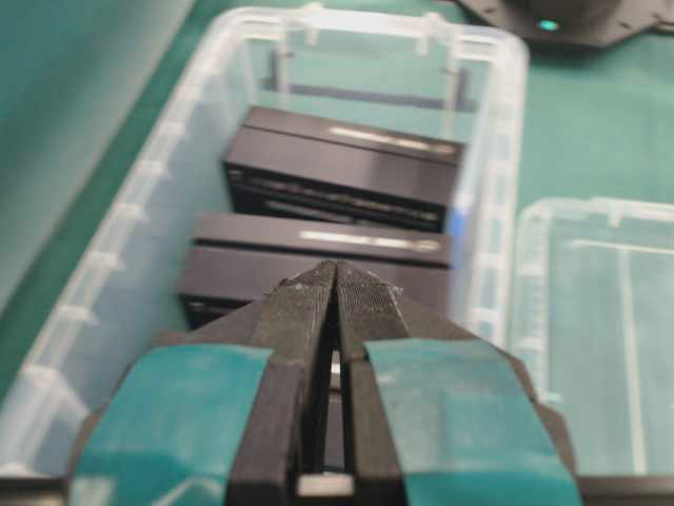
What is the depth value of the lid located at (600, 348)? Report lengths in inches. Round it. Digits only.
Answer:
18
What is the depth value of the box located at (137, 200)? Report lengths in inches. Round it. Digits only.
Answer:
13
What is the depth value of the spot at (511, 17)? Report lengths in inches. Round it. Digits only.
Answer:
25
